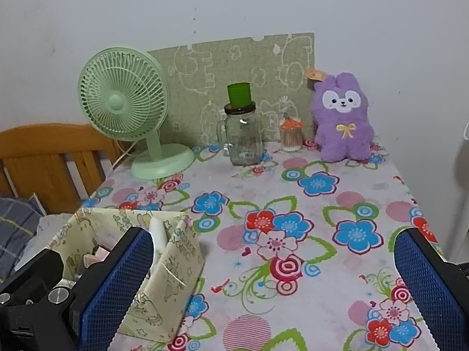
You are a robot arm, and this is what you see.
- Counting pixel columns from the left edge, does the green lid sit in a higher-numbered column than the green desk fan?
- yes
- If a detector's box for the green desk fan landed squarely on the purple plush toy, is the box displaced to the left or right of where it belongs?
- right
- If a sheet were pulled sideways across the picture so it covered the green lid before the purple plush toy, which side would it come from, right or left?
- left
